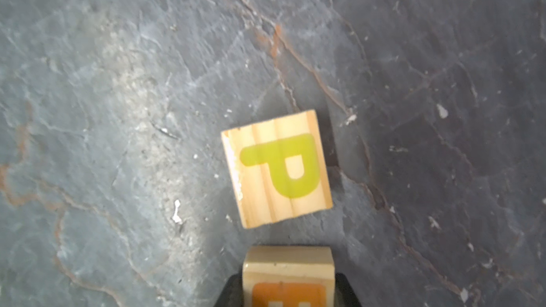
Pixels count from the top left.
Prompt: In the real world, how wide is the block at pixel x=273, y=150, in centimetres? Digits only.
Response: 2.9

